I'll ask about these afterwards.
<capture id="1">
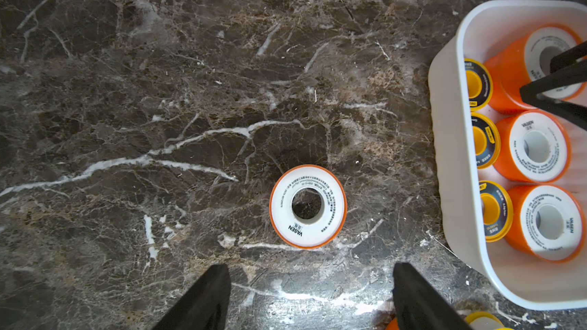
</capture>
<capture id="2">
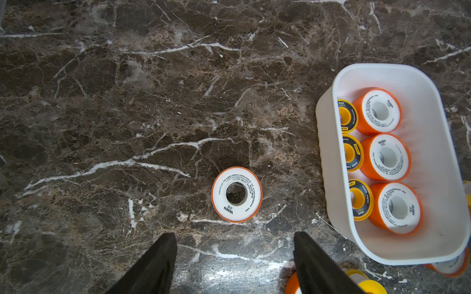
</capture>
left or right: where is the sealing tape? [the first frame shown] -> Right.
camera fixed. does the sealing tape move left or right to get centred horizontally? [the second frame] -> Left.
